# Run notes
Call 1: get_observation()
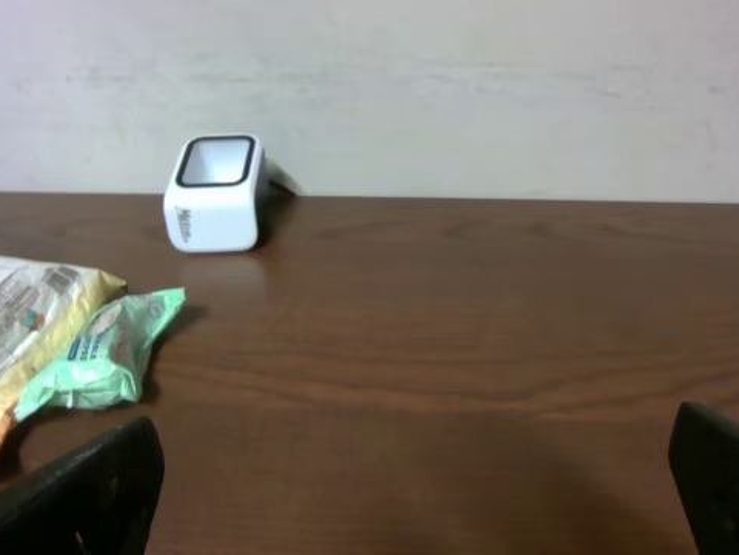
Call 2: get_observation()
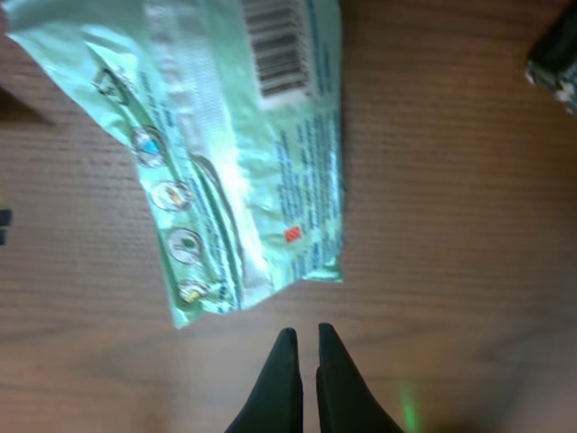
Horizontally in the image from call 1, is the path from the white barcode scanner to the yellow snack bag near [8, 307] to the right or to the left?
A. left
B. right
A
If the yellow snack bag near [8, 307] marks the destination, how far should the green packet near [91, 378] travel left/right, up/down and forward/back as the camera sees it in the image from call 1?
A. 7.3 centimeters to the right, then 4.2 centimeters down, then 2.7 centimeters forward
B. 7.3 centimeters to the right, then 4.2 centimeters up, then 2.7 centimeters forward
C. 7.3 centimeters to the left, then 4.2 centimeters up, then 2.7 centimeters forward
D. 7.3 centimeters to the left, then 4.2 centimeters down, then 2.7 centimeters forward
C
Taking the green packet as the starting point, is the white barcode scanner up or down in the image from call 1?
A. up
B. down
A
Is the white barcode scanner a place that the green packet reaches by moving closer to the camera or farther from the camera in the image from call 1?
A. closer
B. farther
B
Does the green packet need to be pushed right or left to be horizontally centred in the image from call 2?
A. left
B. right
B
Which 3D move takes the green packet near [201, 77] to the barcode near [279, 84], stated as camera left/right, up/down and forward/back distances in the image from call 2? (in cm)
1.9 centimeters to the right, then 0.0 centimeters down, then 0.5 centimeters forward.
